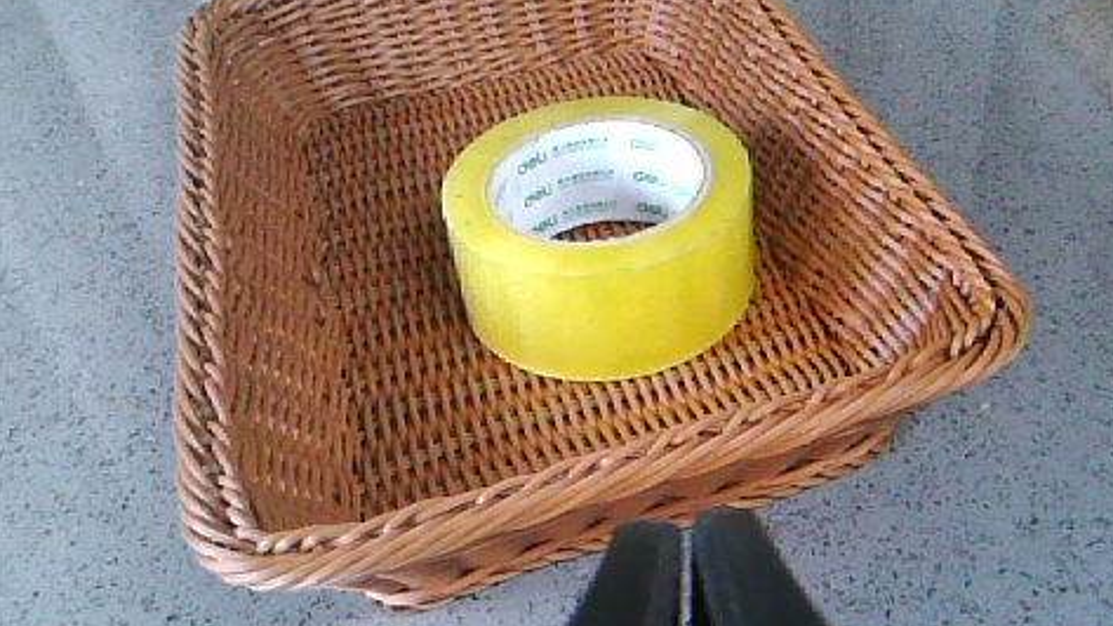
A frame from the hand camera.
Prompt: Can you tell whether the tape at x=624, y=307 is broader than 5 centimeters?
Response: yes

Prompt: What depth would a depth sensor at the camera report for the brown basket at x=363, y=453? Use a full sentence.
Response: The z-distance from the camera to the brown basket at x=363, y=453 is 37.9 centimeters.

